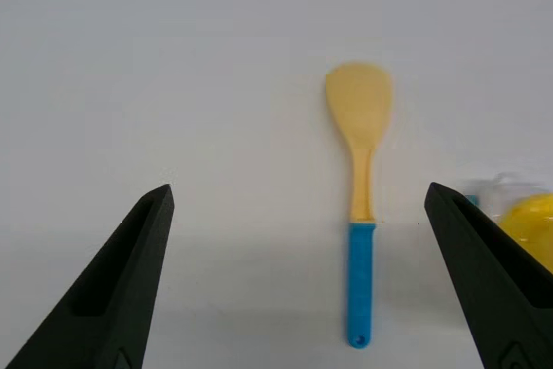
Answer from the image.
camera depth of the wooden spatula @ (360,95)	23.3 cm
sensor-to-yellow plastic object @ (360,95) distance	23.3 cm
